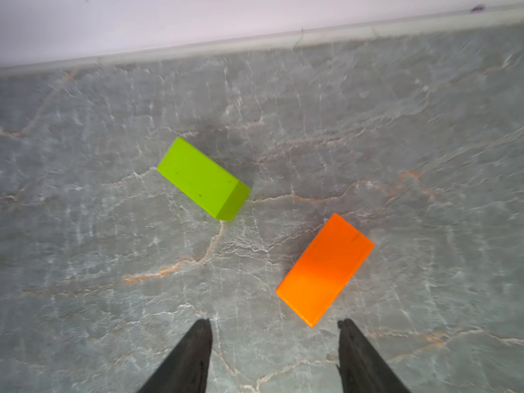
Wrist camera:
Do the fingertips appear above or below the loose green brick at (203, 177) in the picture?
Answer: below
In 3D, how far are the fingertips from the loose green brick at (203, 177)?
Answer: 4.3 inches
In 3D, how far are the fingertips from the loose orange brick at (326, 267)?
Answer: 2.3 inches
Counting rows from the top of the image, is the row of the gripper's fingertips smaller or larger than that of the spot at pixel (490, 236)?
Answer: larger
